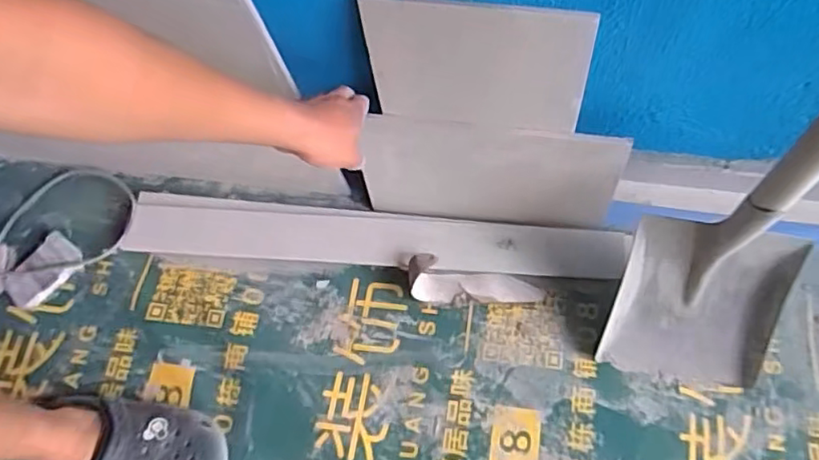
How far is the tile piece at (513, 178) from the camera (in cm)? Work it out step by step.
Edges: (363, 160), (618, 185)
True span ≈ 35.2 cm
Apparent span = √((618 − 363)² + (185 − 160)²) = 256 px
Focal length ≈ 610 px
Depth = focal length × true span ÷ apparent span = 610 × 35.2 ÷ 256 = 83.9 cm
